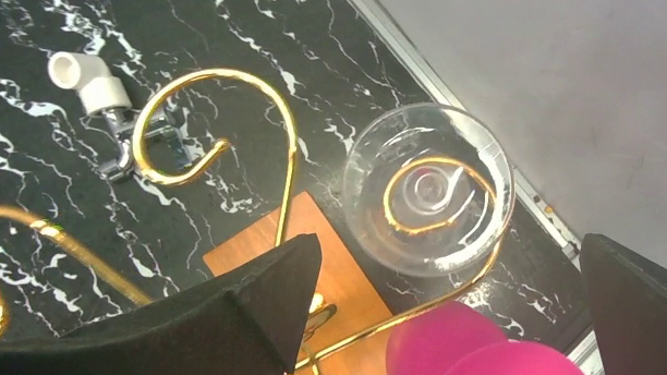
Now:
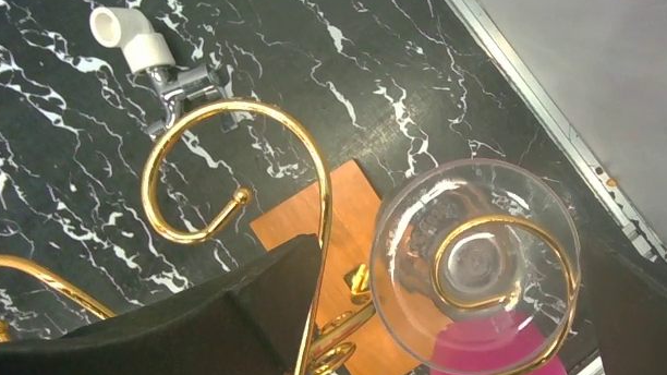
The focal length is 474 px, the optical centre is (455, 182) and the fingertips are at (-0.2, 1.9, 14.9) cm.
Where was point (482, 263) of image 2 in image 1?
[431, 188]
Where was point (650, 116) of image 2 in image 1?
[571, 129]
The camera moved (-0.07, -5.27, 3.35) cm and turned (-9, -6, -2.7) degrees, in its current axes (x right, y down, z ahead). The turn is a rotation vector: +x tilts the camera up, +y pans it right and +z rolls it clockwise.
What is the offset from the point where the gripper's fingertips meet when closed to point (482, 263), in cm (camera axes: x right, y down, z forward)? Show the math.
Same point in image 1: (431, 188)
Lens distortion: small
Without the rotation = (431, 188) rotated by (9, 6, 2.7) degrees = (482, 113)
Disparity in y = 113 − 263 = -150 px
Pixels from centre = 113 − 182 = -69 px
Depth = (focal length × move down − pixels from centre × move ahead) ÷ disparity = (474 × (-5.27) − (-69) × 3.35) ÷ (-150) = (-2497.98 − (-231.15)) ÷ (-150) = -2266.83 ÷ (-150) = 15.1 cm
Right of the camera = (x − centre x) × depth ÷ focal length = (482 − 455) × 15.1 ÷ 474 = 0.9 cm
Down from the camera = (y − centre y) × depth ÷ focal length = (263 − 182) × 15.1 ÷ 474 = 2.6 cm
Offset = (right, down, depth) − fingertips = (0.9, 2.6, 15.1) − (-0.2, 1.9, 14.9) = (1.1, 0.7, 0.2) cm
If I closed now, would that point be between the fingertips? yes
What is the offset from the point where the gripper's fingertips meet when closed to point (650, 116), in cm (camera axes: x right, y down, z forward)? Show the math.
Same point in image 1: (571, 129)
Lens distortion: small
Without the rotation = (571, 129) rotated by (9, 6, 2.7) degrees = (634, 56)
Disparity in y = 56 − 116 = -60 px
Pixels from centre = 56 − 182 = -126 px
Depth = (focal length × move down − pixels from centre × move ahead) ÷ disparity = (474 × (-5.27) − (-126) × 3.35) ÷ (-60) = (-2497.98 − (-422.1)) ÷ (-60) = -2075.88 ÷ (-60) = 34.6 cm
Right of the camera = (x − centre x) × depth ÷ focal length = (650 − 455) × 34.6 ÷ 474 = 14.2 cm
Down from the camera = (y − centre y) × depth ÷ focal length = (116 − 182) × 34.6 ÷ 474 = -4.8 cm
Offset = (right, down, depth) − fingertips = (14.2, -4.8, 34.6) − (-0.2, 1.9, 14.9) = (14.4, -6.7, 19.7) cm
If I closed now, would that point be between the fingertips? no
